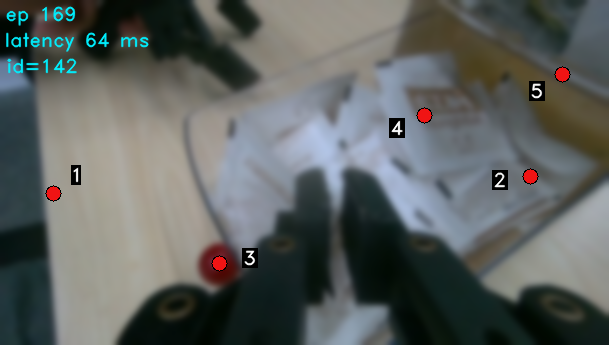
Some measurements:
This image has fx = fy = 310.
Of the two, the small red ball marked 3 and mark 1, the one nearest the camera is the small red ball marked 3.
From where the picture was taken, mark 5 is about 11.4 cm away.
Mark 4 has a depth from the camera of 15.0 cm.
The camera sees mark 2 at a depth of 14.7 cm.
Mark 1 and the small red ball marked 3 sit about 12.1 cm from each other.
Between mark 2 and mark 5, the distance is 5.2 cm.
